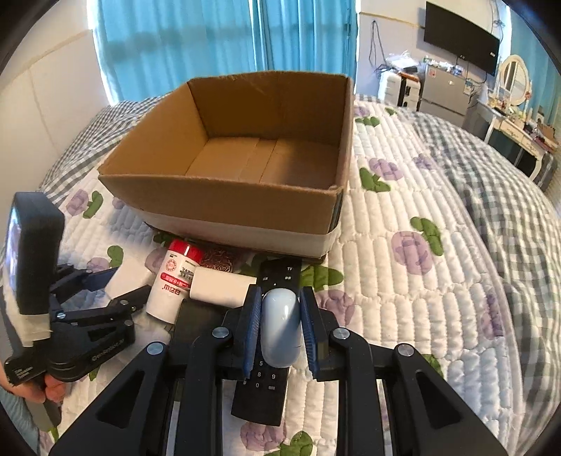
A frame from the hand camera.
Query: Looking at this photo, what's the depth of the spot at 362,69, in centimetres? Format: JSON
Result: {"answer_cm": 139.6}
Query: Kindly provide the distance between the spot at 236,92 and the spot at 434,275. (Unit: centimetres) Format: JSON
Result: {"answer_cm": 30.6}
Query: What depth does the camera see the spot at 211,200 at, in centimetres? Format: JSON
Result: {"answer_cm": 13.4}
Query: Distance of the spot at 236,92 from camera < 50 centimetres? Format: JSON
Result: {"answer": true}
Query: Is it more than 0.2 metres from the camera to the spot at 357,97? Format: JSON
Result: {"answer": true}
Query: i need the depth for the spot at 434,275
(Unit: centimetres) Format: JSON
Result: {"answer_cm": 15.8}
